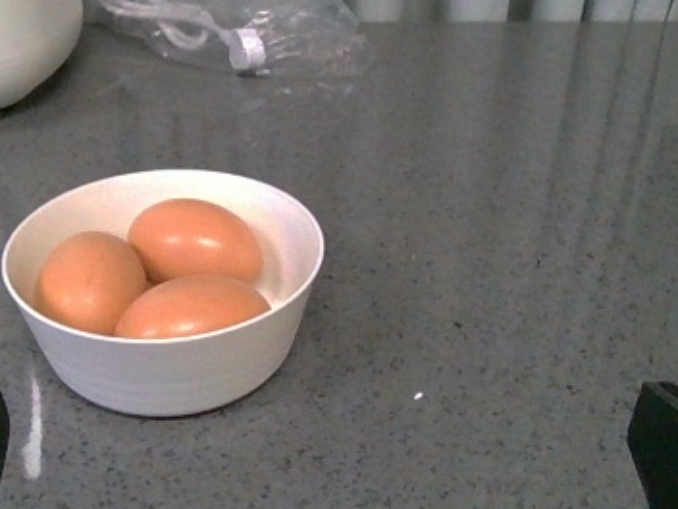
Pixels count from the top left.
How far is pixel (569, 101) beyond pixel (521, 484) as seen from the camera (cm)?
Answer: 29.6
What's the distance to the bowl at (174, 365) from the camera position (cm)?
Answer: 23.9
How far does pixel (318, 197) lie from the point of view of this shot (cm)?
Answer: 41.4
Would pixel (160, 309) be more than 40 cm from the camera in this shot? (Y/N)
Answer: N
